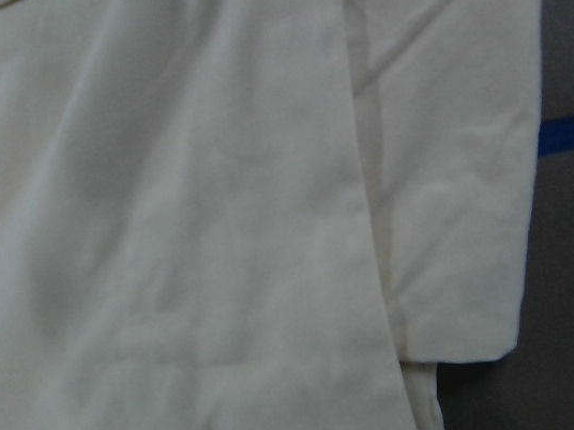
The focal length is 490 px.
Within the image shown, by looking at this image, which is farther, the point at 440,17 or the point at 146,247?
the point at 146,247

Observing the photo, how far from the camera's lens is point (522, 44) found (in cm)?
14.2

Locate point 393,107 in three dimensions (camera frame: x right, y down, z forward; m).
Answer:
(0.033, -0.033, 0.150)

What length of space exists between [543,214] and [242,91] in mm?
99

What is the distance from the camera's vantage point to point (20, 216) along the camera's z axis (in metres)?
0.178

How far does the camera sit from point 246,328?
161 mm

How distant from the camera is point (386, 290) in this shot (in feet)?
0.499

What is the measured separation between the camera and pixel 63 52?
16.9 centimetres

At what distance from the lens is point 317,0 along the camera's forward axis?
0.148 meters

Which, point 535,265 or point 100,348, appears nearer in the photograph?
point 535,265

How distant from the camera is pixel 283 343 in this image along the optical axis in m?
0.159

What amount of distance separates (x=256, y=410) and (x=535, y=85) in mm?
132

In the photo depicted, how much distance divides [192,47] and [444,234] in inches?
3.93

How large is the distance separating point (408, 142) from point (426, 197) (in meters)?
0.018

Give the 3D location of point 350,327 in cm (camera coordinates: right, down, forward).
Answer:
(2.0, 3.5, 15.5)

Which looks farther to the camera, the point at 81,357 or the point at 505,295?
the point at 81,357

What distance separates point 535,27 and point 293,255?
0.098m

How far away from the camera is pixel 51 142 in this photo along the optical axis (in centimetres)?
17.5

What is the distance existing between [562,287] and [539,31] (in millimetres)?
75

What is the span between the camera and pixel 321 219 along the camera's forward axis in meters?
0.155

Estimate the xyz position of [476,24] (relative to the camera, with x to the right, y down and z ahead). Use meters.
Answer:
(0.056, -0.056, 0.144)
